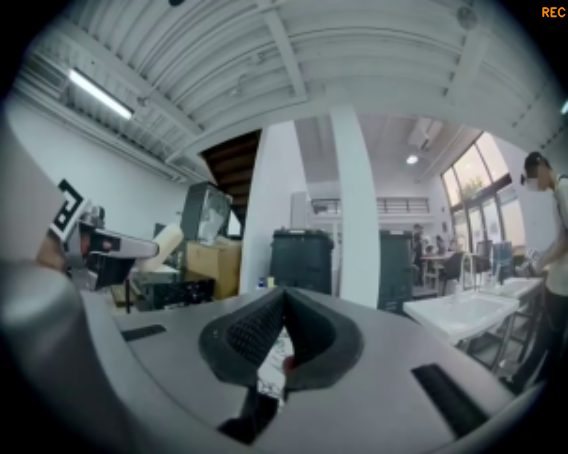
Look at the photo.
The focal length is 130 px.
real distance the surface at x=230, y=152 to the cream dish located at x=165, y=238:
242.9 centimetres
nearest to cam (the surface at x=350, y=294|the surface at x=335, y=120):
The surface at x=350, y=294
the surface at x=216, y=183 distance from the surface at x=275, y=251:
234.7 centimetres
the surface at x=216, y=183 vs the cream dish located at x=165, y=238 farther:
The surface at x=216, y=183
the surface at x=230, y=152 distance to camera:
210.8 centimetres
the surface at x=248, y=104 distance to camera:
141.4 centimetres
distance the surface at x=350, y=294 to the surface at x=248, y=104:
231.0 centimetres
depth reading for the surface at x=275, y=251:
121.2 centimetres
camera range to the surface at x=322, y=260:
108.6 centimetres
